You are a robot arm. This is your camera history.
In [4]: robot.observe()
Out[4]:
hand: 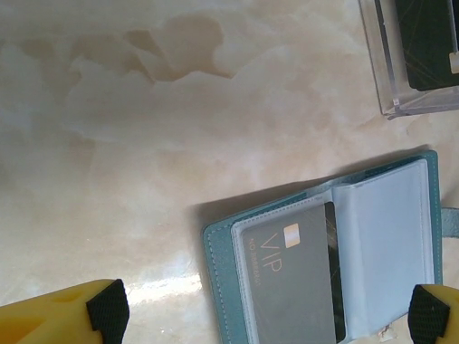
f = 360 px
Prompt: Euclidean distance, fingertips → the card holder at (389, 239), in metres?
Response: 0.135

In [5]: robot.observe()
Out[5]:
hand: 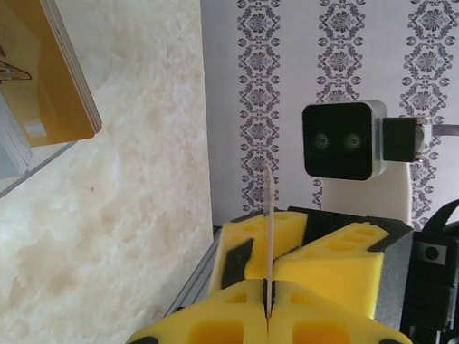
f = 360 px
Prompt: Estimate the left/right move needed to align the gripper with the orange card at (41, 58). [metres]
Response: left: 0.101

